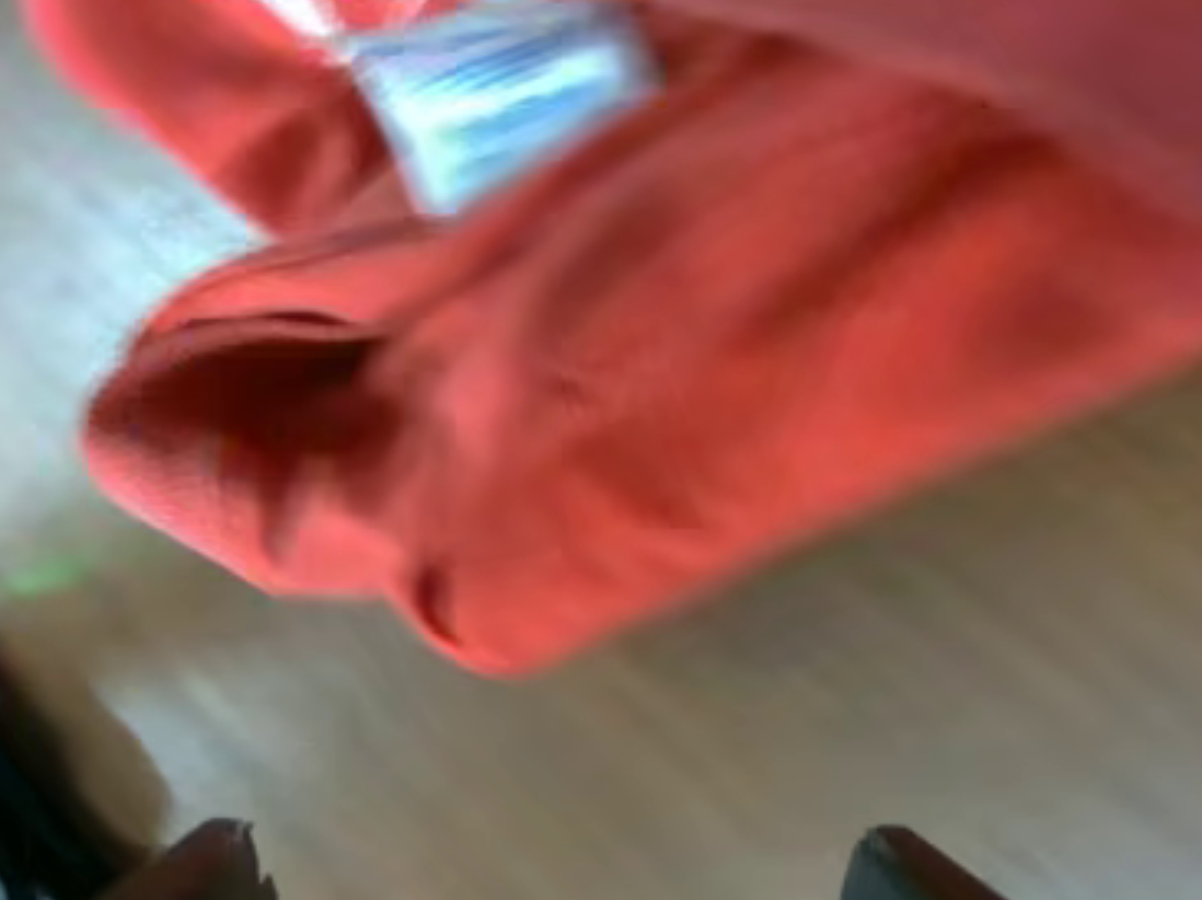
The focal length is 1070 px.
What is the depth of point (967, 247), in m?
0.141
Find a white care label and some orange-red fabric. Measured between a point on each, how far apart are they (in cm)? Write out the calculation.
White care label: at (490, 83), depth ≈ 16.5 cm
Orange-red fabric: at (848, 270), depth ≈ 14.6 cm
Offset in the image plane ≈ 6.0 cm
Depth offset = 16.5 − 14.6 = 1.9 cm
Straight-line distance = √(offset in the image plane² + depth offset²) = √(6.0² + 1.9²) = 6.3 cm
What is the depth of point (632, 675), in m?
0.205
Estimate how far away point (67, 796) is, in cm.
31.0
